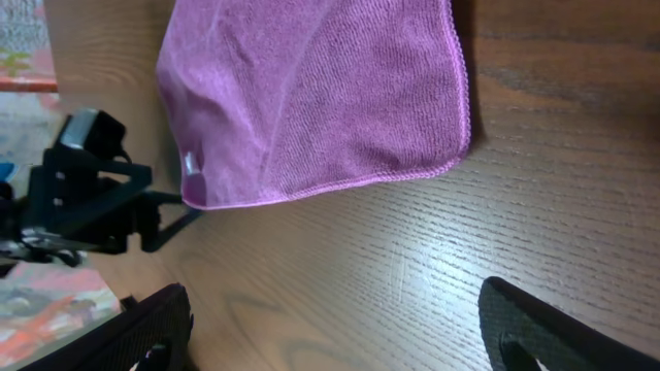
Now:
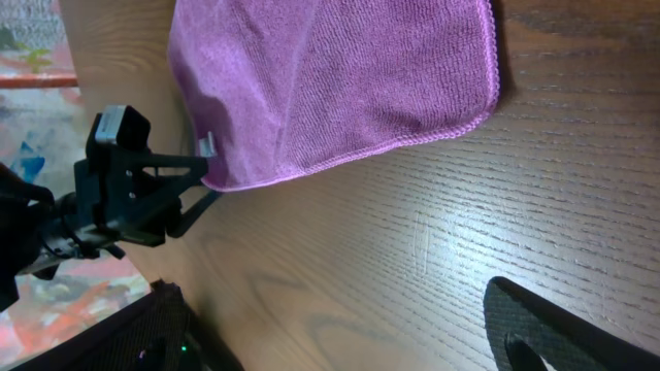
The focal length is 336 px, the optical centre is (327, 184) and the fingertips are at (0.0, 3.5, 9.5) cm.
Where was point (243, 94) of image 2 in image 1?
[230, 117]
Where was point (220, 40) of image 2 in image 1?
[209, 64]
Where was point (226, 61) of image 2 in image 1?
[214, 84]
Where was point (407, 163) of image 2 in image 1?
[386, 196]
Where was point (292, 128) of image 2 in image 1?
[277, 156]
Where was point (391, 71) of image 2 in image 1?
[374, 110]
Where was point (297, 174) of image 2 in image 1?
[280, 199]
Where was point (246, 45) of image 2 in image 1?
[236, 72]
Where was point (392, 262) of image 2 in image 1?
[369, 290]
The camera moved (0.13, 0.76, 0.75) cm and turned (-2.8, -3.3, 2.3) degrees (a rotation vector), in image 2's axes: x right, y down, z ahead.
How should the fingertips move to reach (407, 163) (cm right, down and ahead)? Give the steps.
Same point in image 1: (386, 196)
Lens distortion: small
Corrected for the turn = (386, 196) rotated by (2.8, 3.3, -2.3) degrees = (406, 177)
Shift in y = 177 - 163 = 14 px
Pixels from centre = 177 - 184 = -7 px
Depth = (focal length * move down - pixels from centre * move ahead) / shift = (336 * 0.76 - (-7) * 0.75) / 14 = (255.36 - (-5.25)) / 14 = 260.61 / 14 = 18.6 cm
Right of the camera = (x - centre x) * depth / focal length = (407 - 327) * 18.6 / 336 = 4.4 cm
Down from the camera = (y - centre y) * depth / focal length = (163 - 184) * 18.6 / 336 = -1.2 cm
Offset = (right, down, depth) - fingertips = (4.4, -1.2, 18.6) - (0.0, 3.5, 9.5) = (4.4, -4.7, 9.1) cm
Would the fingertips close on that exact spot? no
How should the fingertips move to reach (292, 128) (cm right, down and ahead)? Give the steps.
Same point in image 1: (277, 156)
Lens distortion: small, but the point shifts too little to triangulate reliably
Depth by eye ~ 23.8 cm
Right of the camera = (x - centre x) * depth / focal length = (292 - 327) * 23.8 / 336 = -2.5 cm
Down from the camera = (y - centre y) * depth / focal length = (128 - 184) * 23.8 / 336 = -4.0 cm
Offset = (right, down, depth) - fingertips = (-2.5, -4.0, 23.8) - (0.0, 3.5, 9.5) = (-2.5, -7.5, 14.3) cm
Would the fingertips close on that exact spot? no
